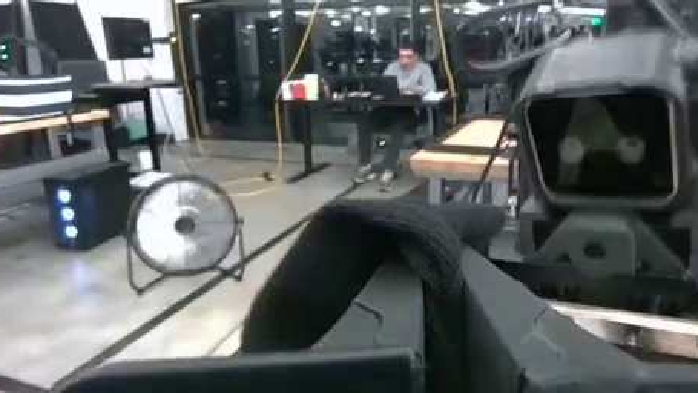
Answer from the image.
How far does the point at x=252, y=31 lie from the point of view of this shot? About 523 centimeters
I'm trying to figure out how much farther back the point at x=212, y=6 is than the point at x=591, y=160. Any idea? About 517 centimeters
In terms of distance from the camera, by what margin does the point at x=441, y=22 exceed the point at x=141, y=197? About 193 centimeters
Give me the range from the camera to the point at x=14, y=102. About 307 centimeters
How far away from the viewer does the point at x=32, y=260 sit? About 320 centimeters
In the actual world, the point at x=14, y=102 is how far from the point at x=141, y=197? About 108 centimeters
